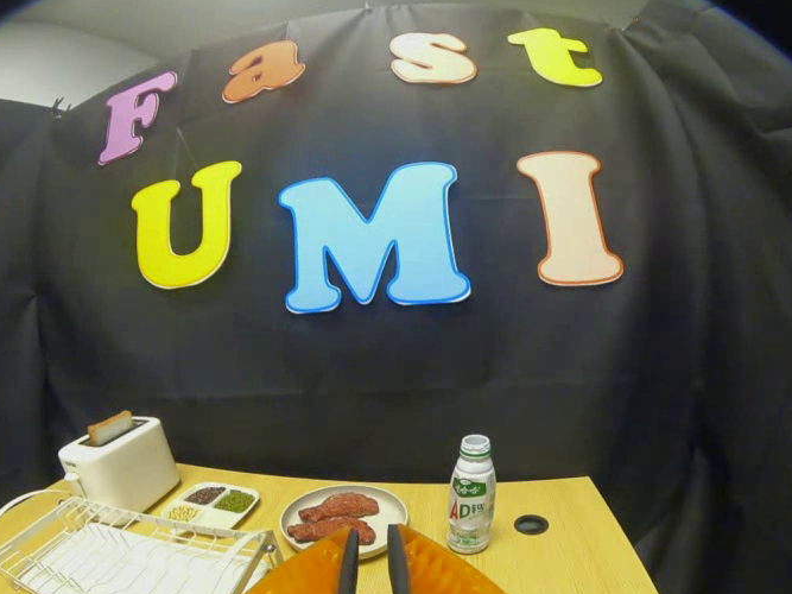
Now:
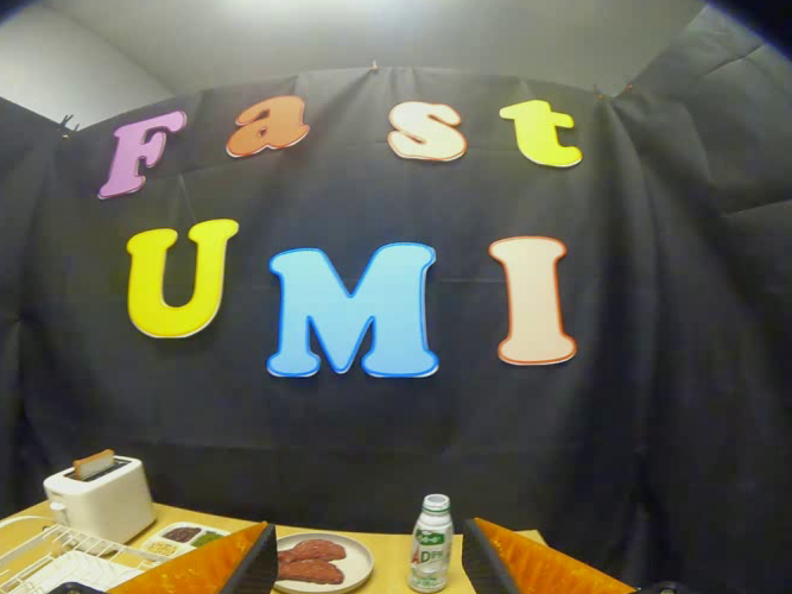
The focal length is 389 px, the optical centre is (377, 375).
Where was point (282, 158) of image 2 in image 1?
[280, 98]
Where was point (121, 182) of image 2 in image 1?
[119, 146]
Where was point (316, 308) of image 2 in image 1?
[332, 237]
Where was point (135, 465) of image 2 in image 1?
[153, 424]
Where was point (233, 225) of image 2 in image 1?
[236, 165]
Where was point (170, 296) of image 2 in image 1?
[178, 245]
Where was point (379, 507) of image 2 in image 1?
[416, 452]
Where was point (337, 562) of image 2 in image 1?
[369, 519]
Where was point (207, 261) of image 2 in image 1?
[212, 205]
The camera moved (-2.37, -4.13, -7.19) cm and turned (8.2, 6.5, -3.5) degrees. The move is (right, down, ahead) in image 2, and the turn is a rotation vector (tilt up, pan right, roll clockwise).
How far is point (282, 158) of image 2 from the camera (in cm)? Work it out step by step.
In image 1: (280, 98)
Lens distortion: too large to triangulate
Estimated depth ≈ 76.8 cm
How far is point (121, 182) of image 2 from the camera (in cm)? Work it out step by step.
In image 1: (119, 146)
Lens distortion: too large to triangulate
Estimated depth ≈ 78.9 cm
